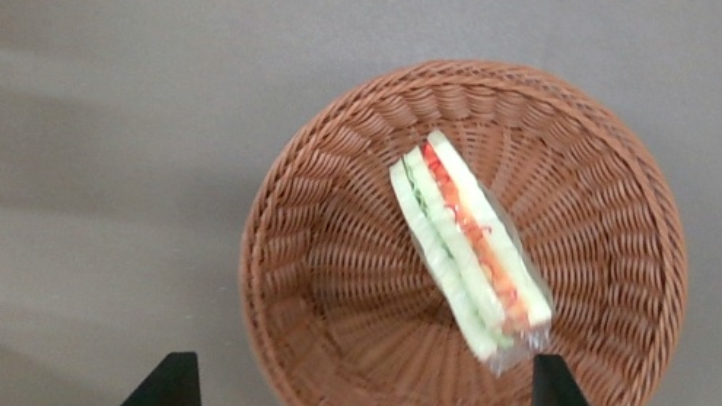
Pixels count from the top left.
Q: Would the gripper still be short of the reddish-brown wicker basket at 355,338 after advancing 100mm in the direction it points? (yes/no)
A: yes
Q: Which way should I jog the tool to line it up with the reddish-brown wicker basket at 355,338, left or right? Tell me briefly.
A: Confirmed: left.
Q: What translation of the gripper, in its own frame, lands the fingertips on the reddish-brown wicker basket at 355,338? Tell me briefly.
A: Go 29mm to the left, 105mm down and 241mm forward.
